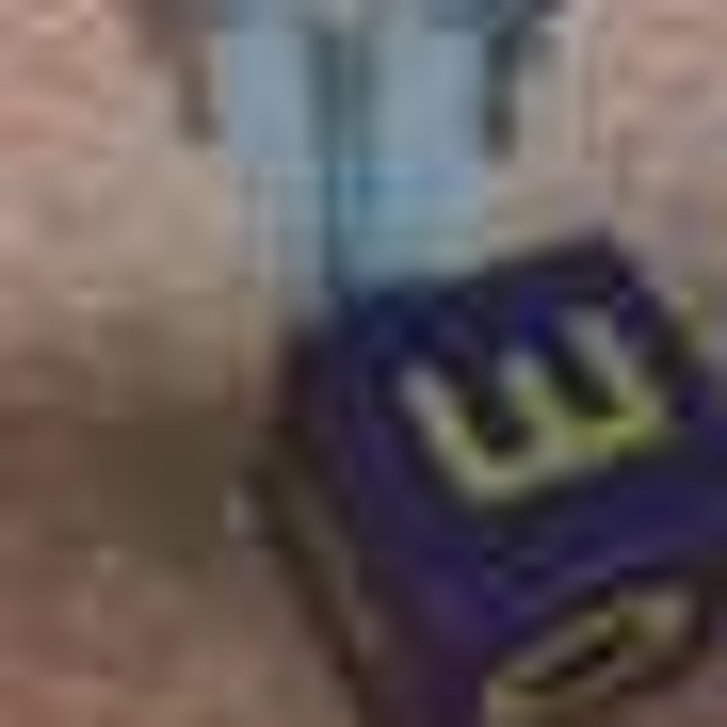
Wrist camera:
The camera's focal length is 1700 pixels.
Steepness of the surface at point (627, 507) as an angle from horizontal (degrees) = 22
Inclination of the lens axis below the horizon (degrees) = 48
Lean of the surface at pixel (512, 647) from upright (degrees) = 3
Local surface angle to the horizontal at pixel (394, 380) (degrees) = 27
